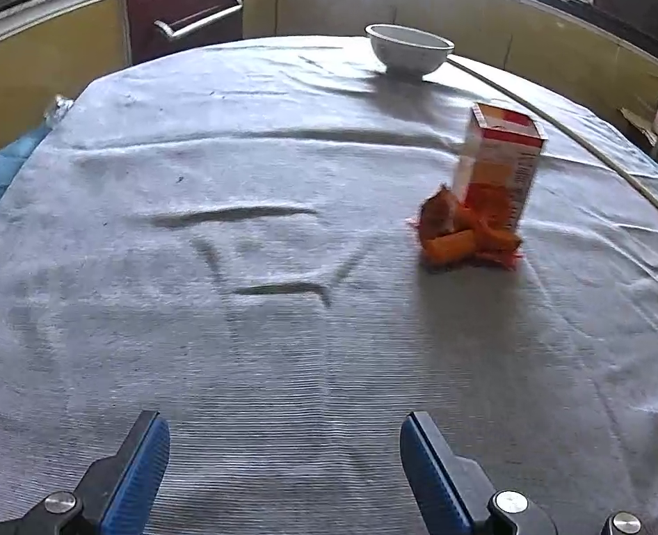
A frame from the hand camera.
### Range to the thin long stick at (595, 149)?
~18.3 inches

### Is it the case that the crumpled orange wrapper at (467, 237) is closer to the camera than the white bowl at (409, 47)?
Yes

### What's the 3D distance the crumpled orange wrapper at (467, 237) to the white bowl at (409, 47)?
~13.3 inches

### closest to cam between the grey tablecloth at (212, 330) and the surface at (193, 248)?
The grey tablecloth at (212, 330)

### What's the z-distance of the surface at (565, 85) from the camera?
~52.0 inches

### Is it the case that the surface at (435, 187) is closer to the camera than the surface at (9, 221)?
No

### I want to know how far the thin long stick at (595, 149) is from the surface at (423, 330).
~16.9 inches

